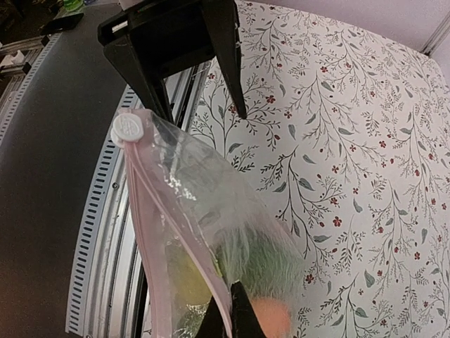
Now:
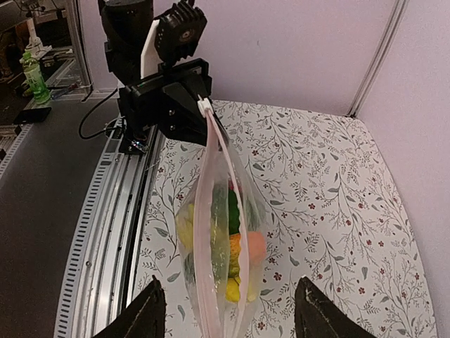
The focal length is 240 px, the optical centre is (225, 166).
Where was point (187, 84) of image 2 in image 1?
moved
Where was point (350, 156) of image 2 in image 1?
[424, 97]
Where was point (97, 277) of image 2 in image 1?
[124, 202]
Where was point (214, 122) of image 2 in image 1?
moved
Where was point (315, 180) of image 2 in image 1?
[388, 115]
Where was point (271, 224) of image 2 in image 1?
[338, 157]
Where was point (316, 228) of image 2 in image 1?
[384, 171]
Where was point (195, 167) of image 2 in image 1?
[252, 76]
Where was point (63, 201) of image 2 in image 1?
[91, 111]
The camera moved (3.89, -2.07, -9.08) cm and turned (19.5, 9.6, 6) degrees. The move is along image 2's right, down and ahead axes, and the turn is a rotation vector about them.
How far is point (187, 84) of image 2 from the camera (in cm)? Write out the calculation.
In image 1: it moved, so can't triangulate
Depth ≈ 22.4 cm
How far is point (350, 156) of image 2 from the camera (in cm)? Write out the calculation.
In image 1: (424, 97)
Lens distortion: too large to triangulate
Depth ≈ 68.0 cm
